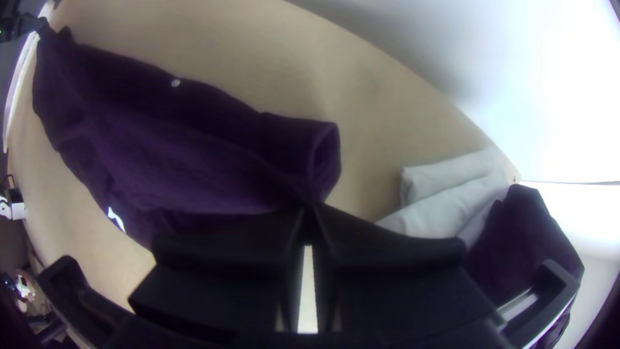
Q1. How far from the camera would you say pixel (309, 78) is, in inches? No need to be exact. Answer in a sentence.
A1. From the lens, pixel (309, 78) is about 9 in away.

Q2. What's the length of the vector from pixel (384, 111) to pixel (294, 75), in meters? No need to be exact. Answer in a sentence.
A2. The vector from pixel (384, 111) to pixel (294, 75) has a length of 0.10 m.

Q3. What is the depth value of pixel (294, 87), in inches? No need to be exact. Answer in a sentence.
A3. From the viewpoint of this photo, pixel (294, 87) is 9 in away.

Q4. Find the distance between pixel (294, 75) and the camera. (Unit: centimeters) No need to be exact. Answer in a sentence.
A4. Seen from the camera, pixel (294, 75) lies at a depth of 22 cm.

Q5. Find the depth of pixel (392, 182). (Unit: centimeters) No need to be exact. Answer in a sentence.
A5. The range from the camera to pixel (392, 182) is 22 cm.

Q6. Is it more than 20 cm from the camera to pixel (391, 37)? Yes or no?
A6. yes

